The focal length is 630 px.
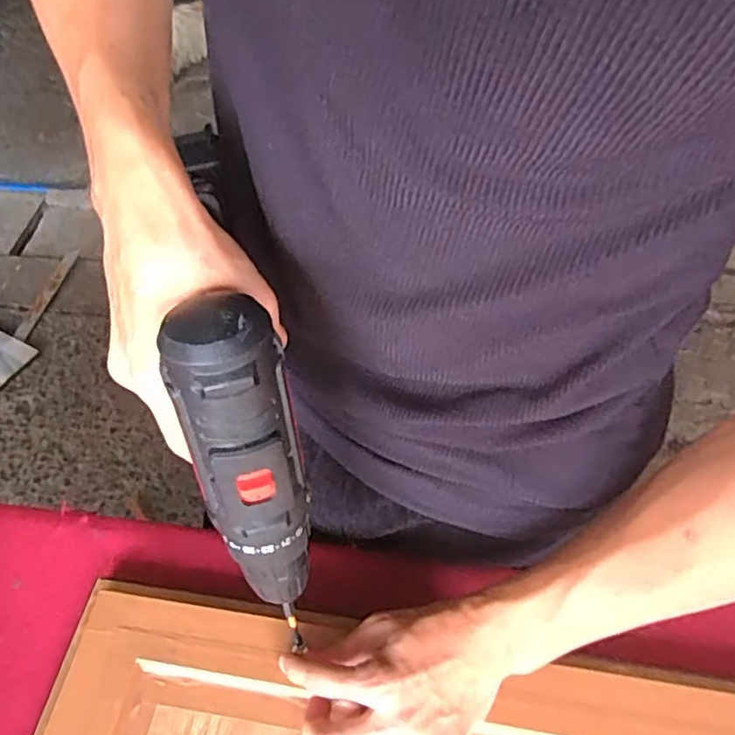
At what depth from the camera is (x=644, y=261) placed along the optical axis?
9.96 inches

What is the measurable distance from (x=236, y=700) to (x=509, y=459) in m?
0.237

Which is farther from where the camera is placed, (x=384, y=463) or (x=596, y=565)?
(x=384, y=463)

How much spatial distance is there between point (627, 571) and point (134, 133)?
0.986 feet

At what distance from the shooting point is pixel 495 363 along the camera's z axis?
0.305 m

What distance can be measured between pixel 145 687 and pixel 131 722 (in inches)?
0.87

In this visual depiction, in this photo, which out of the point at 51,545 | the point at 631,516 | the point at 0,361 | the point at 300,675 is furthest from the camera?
the point at 0,361

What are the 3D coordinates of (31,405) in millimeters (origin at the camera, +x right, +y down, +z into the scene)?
(-849, 97, 1503)

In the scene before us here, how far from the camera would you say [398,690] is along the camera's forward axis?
33.5cm

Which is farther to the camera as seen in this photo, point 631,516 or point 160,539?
point 160,539

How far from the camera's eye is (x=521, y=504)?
36.2cm

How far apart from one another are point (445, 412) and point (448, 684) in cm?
15.8

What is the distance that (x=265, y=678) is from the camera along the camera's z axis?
391 millimetres

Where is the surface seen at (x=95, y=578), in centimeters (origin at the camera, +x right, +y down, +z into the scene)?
(-20.8, 16.2, 44.8)

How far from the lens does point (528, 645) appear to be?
1.141ft

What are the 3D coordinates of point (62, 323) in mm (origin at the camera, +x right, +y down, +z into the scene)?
(-856, -122, 1696)

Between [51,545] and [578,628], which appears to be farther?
[51,545]

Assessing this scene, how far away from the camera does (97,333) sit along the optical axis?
1.668 m

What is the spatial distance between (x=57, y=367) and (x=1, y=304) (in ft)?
1.136

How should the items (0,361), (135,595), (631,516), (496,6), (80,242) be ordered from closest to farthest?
(496,6) → (631,516) → (135,595) → (0,361) → (80,242)

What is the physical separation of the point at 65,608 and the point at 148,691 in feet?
0.335

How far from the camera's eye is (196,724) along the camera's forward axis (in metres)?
0.375

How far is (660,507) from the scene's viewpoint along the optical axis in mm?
305
